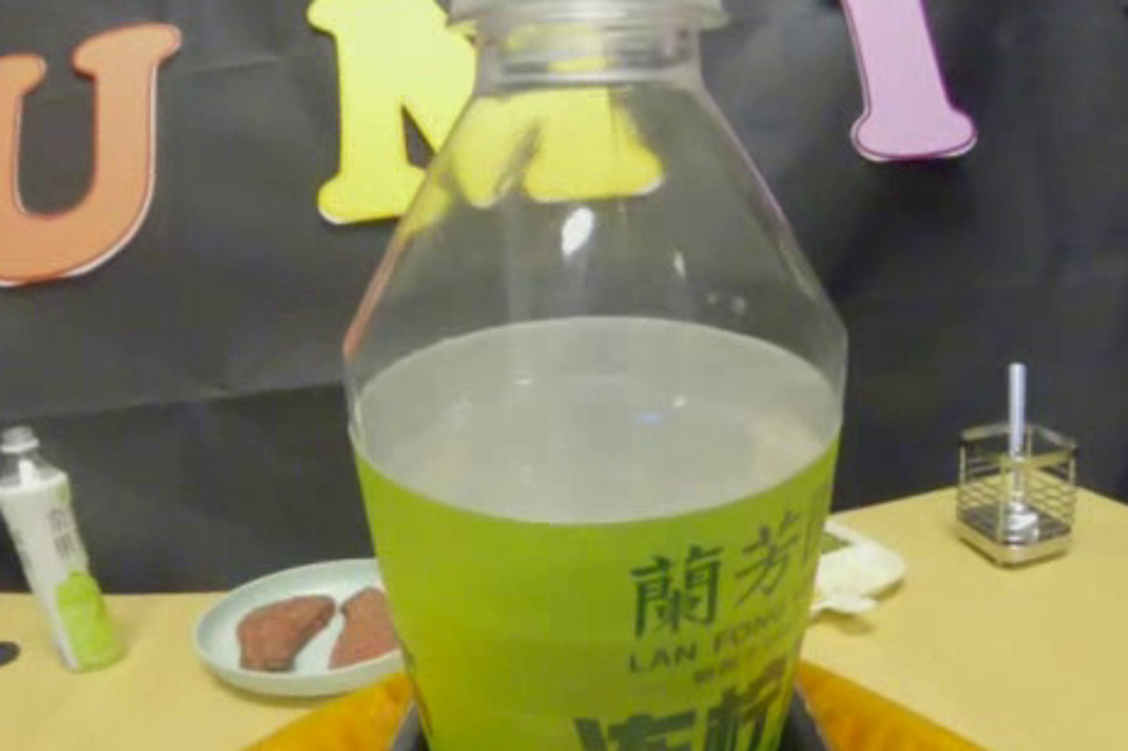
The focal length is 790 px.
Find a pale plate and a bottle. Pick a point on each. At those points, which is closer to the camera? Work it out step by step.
Pale plate: at (334, 574), depth ≈ 58.3 cm
Bottle: at (594, 356), depth ≈ 7.6 cm
Comparison: 7.6 < 58.3
Answer: bottle
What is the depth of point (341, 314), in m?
0.669
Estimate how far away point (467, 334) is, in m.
0.078
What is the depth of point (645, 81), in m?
0.084
